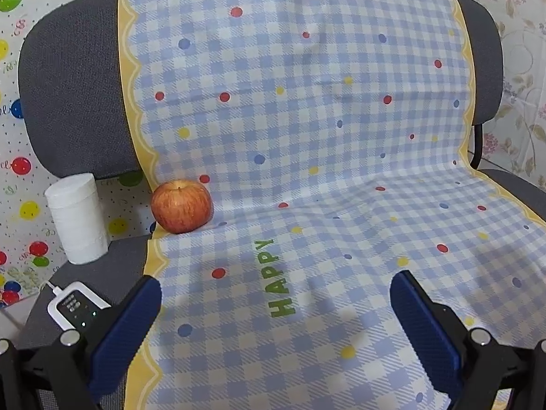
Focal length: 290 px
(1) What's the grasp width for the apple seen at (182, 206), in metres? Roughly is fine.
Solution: 0.08 m
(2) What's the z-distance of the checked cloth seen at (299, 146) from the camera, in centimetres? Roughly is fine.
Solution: 40 cm
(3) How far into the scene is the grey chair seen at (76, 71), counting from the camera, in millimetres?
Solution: 286 mm
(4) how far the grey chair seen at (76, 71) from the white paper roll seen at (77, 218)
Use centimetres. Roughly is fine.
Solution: 19 cm
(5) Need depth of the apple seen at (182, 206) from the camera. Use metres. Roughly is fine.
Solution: 0.35 m
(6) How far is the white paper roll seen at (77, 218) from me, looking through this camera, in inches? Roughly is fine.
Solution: 12 in
